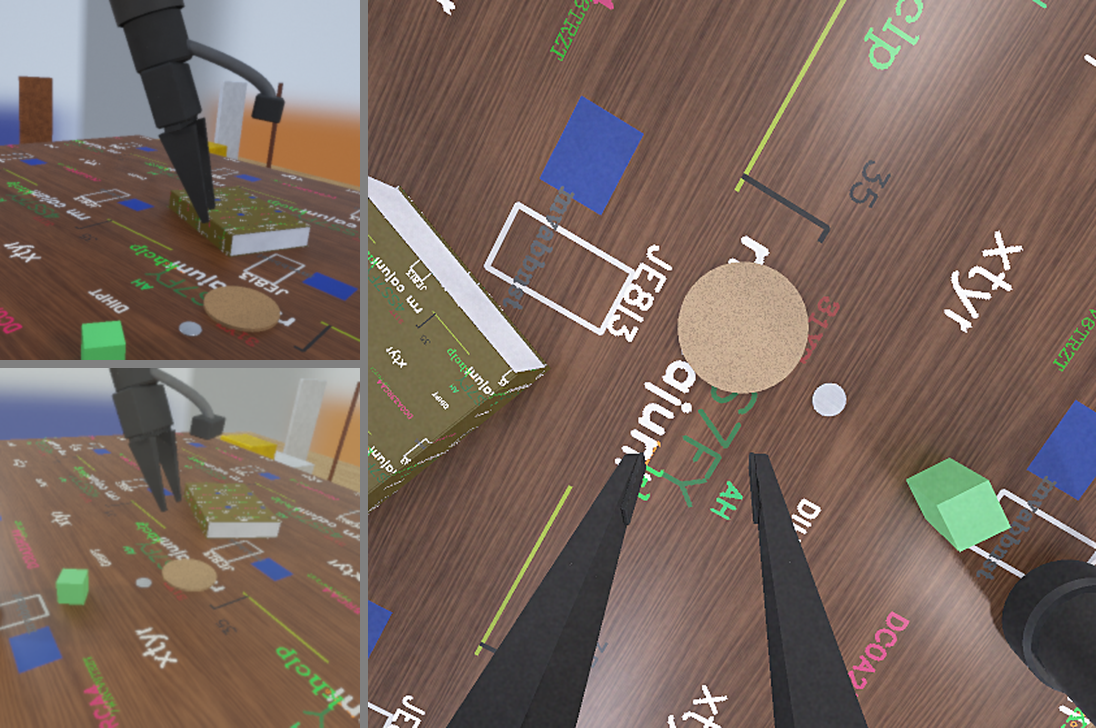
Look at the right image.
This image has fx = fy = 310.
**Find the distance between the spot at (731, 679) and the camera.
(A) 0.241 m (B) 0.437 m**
A

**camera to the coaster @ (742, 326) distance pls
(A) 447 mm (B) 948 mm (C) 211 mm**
C

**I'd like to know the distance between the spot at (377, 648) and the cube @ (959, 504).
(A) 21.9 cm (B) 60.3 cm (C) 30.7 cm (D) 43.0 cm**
D

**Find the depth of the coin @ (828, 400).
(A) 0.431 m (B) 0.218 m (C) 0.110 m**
B

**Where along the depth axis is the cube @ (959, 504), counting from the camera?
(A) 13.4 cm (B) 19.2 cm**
B

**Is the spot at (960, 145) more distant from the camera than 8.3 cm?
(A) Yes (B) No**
A

